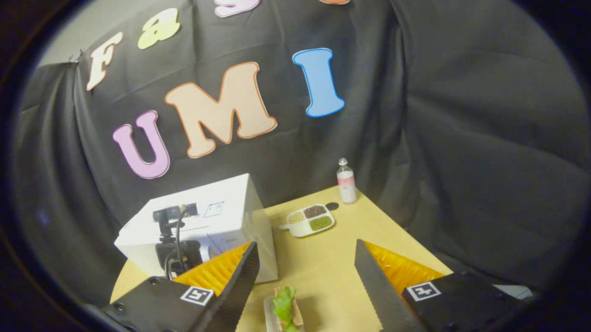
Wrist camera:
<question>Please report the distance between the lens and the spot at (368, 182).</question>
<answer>The depth is 33.4 in.</answer>
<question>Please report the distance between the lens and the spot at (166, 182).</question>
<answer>The depth is 27.1 in.</answer>
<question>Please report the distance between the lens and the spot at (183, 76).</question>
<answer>The depth is 22.1 in.</answer>
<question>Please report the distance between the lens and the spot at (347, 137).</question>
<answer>The depth is 29.6 in.</answer>
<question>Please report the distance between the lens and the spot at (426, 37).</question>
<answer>The depth is 18.8 in.</answer>
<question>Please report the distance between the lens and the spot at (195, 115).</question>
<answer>The depth is 24.5 in.</answer>
